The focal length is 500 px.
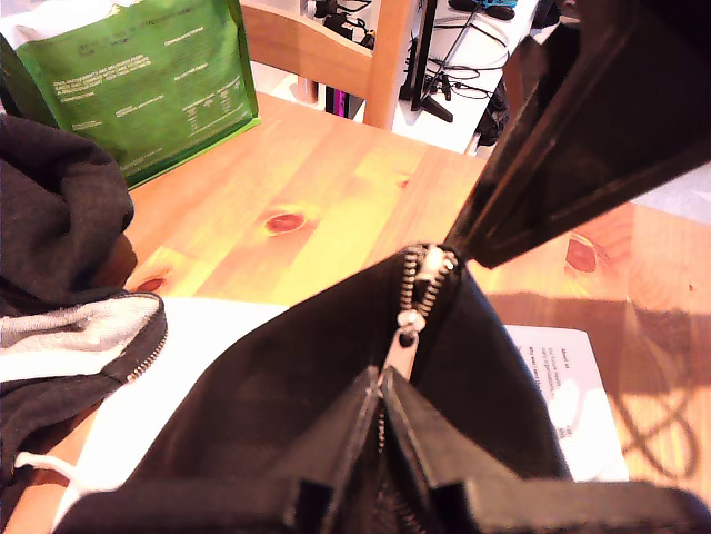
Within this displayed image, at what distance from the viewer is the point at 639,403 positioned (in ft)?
1.04

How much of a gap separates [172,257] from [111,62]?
0.444 ft

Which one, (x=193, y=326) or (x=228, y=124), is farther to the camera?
(x=228, y=124)

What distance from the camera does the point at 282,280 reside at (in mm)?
362

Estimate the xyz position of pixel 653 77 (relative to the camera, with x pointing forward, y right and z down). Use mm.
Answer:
(126, 72, -49)

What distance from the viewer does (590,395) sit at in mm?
318

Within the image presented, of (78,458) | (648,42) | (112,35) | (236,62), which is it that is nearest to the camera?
(648,42)

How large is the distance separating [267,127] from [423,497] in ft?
1.46

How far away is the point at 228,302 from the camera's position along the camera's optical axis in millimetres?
347

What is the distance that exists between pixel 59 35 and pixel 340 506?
1.100ft

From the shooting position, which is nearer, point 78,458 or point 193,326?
point 78,458

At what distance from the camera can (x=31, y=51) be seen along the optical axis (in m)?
0.29

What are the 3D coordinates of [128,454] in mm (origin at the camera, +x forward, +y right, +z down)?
(276, -128, 99)

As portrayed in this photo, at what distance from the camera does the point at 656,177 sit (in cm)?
12.6

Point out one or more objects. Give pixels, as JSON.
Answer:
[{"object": "zipper", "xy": [428, 267]}]

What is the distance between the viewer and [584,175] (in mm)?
134

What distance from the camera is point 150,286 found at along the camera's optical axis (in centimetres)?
35.1

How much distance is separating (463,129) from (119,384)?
3.147 ft
